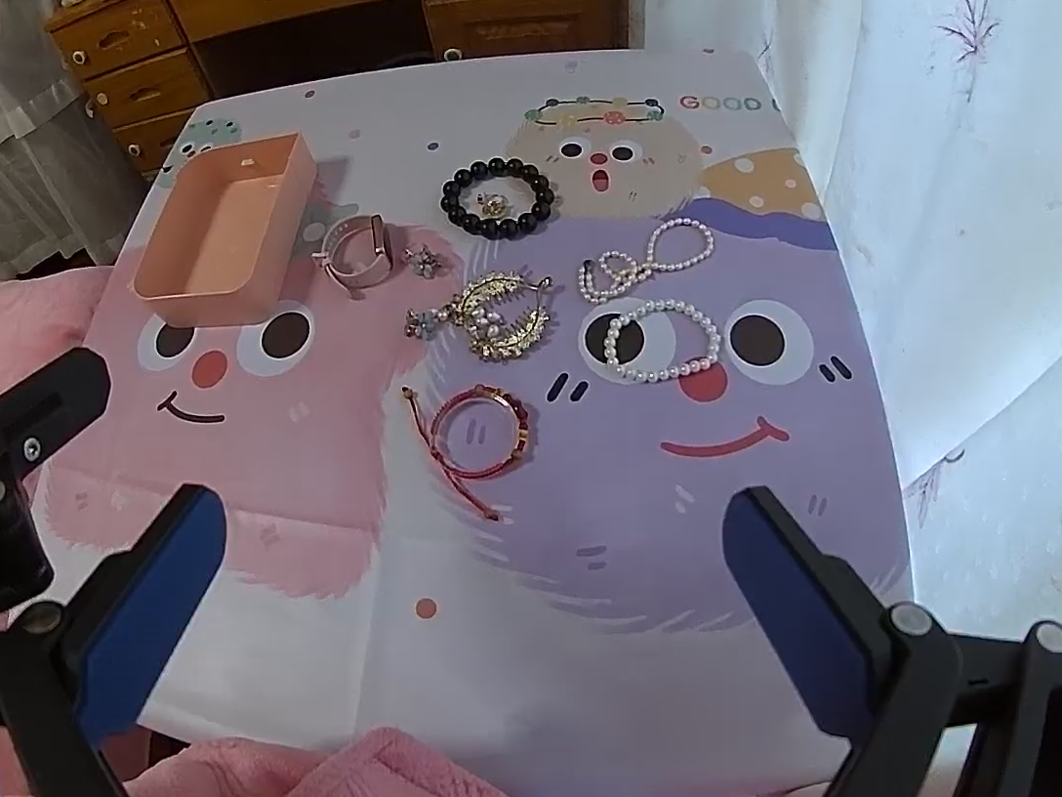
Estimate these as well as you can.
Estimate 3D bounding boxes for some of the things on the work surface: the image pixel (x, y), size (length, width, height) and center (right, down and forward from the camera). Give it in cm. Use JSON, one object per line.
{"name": "pink watch", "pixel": [378, 268], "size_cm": [7.3, 5.8, 2.1], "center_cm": [-14.0, -11.6, 44.8]}

